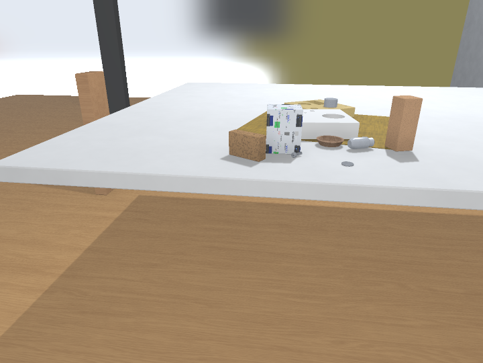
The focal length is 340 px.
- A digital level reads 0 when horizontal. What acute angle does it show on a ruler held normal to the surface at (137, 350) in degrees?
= 90
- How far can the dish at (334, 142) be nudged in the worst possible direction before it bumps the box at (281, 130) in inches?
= 1.5
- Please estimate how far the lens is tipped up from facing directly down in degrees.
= 67
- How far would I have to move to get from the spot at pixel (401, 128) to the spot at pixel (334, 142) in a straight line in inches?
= 4.6
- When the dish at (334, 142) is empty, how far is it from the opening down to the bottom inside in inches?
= 0.3
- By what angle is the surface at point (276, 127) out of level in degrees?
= 90
